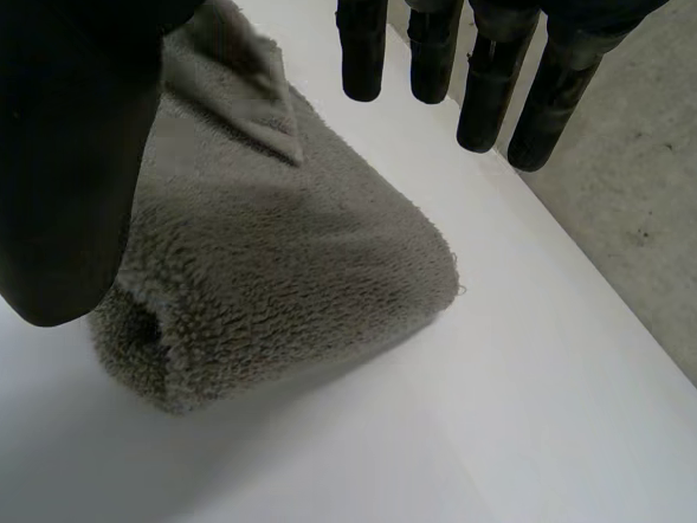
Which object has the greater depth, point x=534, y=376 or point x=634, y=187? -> point x=634, y=187
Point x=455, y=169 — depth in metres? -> 0.533
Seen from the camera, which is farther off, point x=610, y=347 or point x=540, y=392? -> point x=610, y=347
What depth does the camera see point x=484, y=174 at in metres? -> 0.601
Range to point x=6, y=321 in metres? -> 0.141
